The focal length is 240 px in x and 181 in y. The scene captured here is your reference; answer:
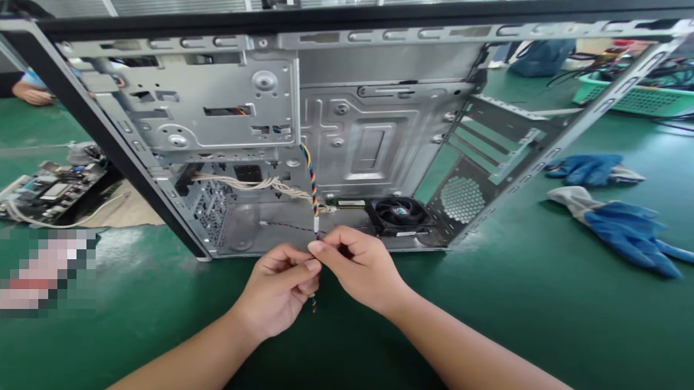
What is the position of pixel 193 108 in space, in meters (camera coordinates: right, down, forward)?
(-0.113, -0.085, 0.155)

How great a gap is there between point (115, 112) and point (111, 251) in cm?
37.8

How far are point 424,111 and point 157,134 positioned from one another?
33.5 centimetres

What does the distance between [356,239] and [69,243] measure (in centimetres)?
49.5

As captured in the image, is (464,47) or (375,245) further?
(464,47)

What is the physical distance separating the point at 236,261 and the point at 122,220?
28.5cm

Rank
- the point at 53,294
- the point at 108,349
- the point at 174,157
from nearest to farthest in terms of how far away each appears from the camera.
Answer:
the point at 174,157
the point at 108,349
the point at 53,294

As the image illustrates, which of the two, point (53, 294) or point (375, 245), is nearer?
point (375, 245)

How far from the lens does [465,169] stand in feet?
1.261

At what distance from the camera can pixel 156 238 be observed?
37.5 cm

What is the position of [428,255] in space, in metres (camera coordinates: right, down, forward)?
(0.123, 0.127, 0.429)

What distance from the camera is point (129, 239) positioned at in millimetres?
365

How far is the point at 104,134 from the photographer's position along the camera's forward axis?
0.480ft

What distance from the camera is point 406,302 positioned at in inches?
9.94

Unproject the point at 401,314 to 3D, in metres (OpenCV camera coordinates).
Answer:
(0.048, 0.151, 0.252)

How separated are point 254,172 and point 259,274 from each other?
0.777ft

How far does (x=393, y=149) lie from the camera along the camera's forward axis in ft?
1.374

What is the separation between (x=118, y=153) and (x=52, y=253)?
1.241ft

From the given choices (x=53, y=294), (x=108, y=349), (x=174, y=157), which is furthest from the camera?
(x=53, y=294)

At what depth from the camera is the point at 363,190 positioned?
497mm

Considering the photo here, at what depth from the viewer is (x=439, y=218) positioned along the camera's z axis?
0.458 meters

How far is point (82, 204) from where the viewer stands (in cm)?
42.3
